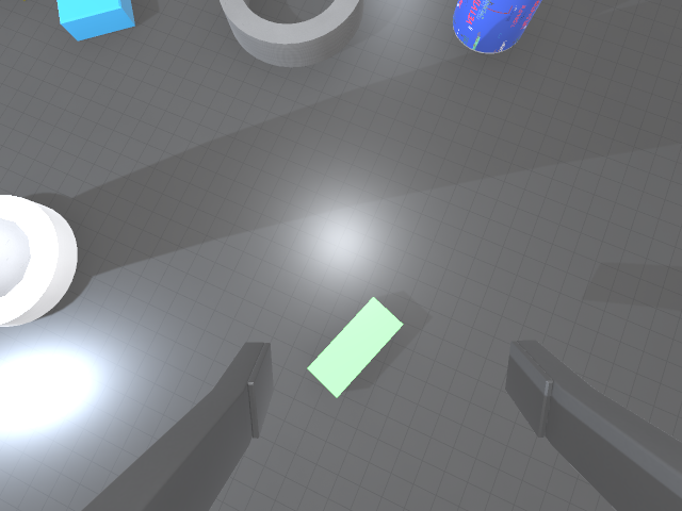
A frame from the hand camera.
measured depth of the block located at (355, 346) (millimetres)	224
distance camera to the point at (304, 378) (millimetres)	237
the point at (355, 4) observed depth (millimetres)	257
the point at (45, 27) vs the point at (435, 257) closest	point at (435, 257)
